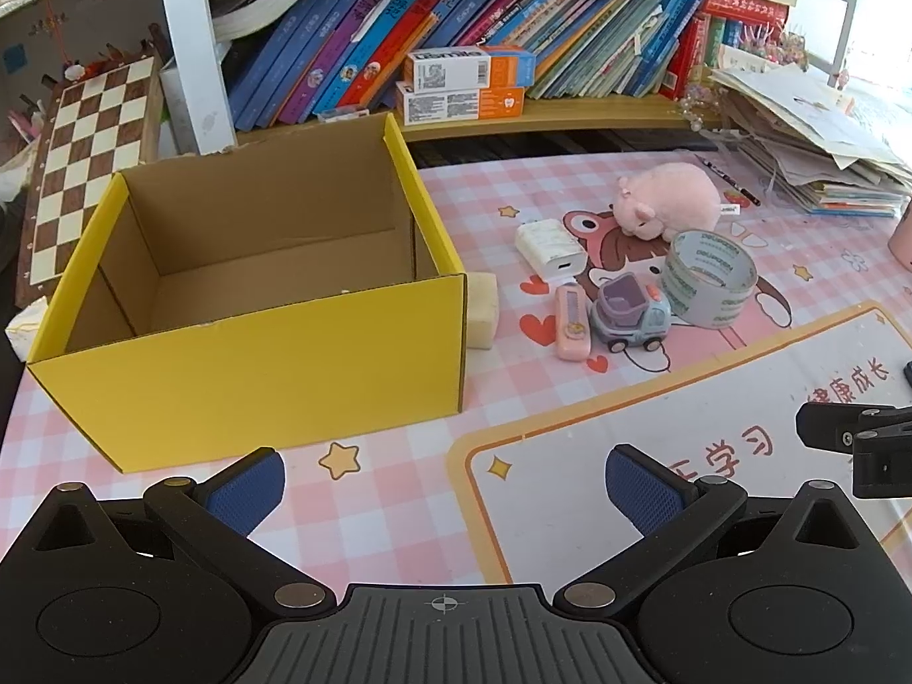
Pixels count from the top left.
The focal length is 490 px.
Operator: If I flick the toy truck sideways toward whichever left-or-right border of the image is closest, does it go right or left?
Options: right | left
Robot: right
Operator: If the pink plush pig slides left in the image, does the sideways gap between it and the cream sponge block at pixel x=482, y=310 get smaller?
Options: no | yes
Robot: yes
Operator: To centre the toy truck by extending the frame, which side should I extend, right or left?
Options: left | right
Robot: right
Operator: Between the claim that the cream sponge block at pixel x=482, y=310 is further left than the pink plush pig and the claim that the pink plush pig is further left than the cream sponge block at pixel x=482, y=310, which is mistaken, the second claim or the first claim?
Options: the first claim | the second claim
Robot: the second claim
